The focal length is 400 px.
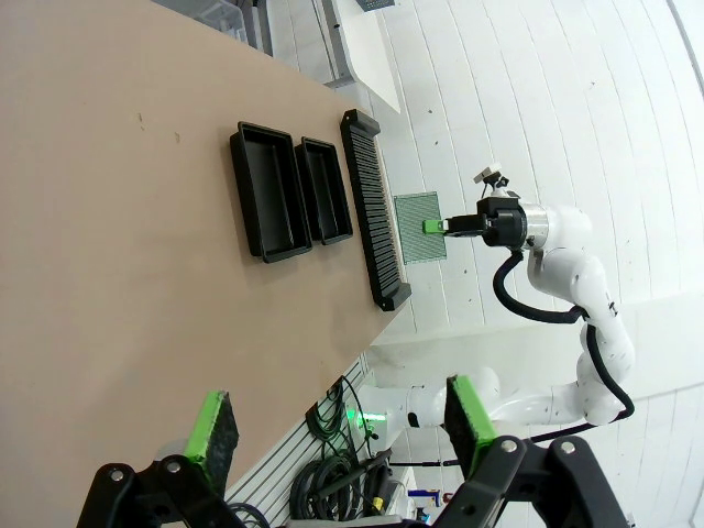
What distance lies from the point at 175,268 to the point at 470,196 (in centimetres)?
178.8

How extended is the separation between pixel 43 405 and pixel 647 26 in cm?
252.2

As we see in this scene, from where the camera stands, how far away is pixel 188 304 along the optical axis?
399 millimetres

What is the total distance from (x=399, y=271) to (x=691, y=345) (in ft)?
5.853

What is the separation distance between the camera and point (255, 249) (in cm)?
51.4

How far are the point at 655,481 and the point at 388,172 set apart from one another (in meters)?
2.557

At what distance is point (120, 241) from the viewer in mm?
326

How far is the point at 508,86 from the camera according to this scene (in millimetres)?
1744

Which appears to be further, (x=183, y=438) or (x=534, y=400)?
(x=534, y=400)

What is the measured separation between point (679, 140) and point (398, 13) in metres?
1.639

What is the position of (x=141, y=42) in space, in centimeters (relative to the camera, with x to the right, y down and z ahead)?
(-23.6, -25.6, 35.4)

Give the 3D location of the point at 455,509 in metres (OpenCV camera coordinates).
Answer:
(0.024, 0.055, 0.078)

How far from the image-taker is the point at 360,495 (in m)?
0.984

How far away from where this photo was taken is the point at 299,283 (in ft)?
2.041

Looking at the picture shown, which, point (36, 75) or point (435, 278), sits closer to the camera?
point (36, 75)

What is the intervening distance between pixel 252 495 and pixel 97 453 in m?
0.457

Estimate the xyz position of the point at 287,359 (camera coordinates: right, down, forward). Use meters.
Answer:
(-0.091, 0.129, 0.558)

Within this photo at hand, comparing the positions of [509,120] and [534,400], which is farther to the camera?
[509,120]

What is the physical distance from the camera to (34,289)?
0.780ft

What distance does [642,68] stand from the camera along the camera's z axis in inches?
56.77

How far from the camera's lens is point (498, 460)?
94mm

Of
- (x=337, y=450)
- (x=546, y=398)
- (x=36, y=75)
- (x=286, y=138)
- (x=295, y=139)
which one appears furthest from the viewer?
(x=337, y=450)

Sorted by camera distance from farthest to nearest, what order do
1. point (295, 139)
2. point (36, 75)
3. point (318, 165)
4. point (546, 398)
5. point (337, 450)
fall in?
1. point (337, 450)
2. point (546, 398)
3. point (318, 165)
4. point (295, 139)
5. point (36, 75)
